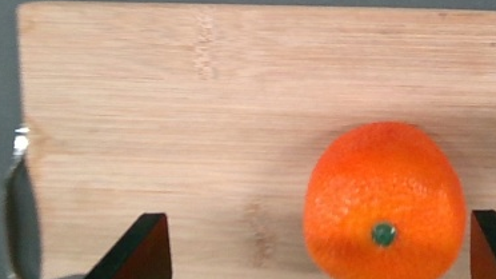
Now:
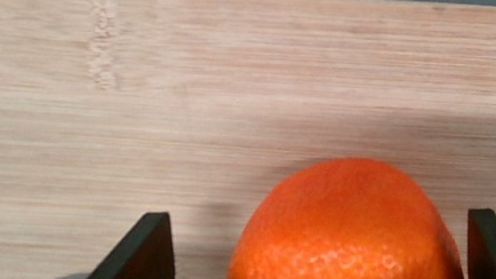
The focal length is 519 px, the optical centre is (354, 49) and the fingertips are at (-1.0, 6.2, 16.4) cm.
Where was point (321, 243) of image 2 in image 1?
[368, 172]
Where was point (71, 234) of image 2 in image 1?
[184, 182]
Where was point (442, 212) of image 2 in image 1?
[449, 160]
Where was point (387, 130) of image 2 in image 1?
[408, 102]
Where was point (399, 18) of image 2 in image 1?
[414, 22]
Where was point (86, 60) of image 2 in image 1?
[192, 59]
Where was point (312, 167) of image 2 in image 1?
[357, 128]
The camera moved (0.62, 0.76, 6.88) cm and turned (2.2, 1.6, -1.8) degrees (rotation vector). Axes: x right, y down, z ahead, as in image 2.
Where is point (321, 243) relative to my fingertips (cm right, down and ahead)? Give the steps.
Match in image 1: (368, 172)
Lens distortion: small
Corrected for the turn = (368, 172) rotated by (-2.2, -1.6, 1.8) degrees = (349, 193)
Disparity in y = 193 - 243 = -50 px
Pixels from centre = 193 - 49 = 144 px
Depth = (focal length × move down - pixels from centre × move ahead) / disparity = (519 × 0.76 - 144 × 6.88) / (-50) = (394.44 - 990.72) / (-50) = -596.28 / (-50) = 11.9 cm
Right of the camera = (x - centre x) × depth / focal length = (321 - 354) × 11.9 / 519 = -0.8 cm
Down from the camera = (y - centre y) × depth / focal length = (243 - 49) × 11.9 / 519 = 4.4 cm
Offset = (right, down, depth) - fingertips = (-0.8, 4.4, 11.9) - (-1.0, 6.2, 16.4) = (0.2, -1.8, -4.5) cm
Would the fingertips close on that exact spot? no
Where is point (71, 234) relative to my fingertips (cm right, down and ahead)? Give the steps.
Match in image 1: (184, 182)
Lens distortion: small
Corrected for the turn = (184, 182) rotated by (-2.2, -1.6, 1.8) degrees = (161, 199)
Disparity in x = 161 - 71 = 90 px
Pixels from centre = 161 - 354 = -193 px
Depth = (focal length × move right - pixels from centre × move ahead) / disparity = (519 × 0.62 - (-193) × 6.88) / 90 = (321.78 - (-1327.84)) / 90 = 1649.62 / 90 = 18.3 cm
Right of the camera = (x - centre x) × depth / focal length = (71 - 354) × 18.3 / 519 = -10.0 cm
Down from the camera = (y - centre y) × depth / focal length = (234 - 49) × 18.3 / 519 = 6.5 cm
Offset = (right, down, depth) - fingertips = (-10.0, 6.5, 18.3) - (-1.0, 6.2, 16.4) = (-9.0, 0.3, 1.9) cm
Would the fingertips close on that exact spot? no
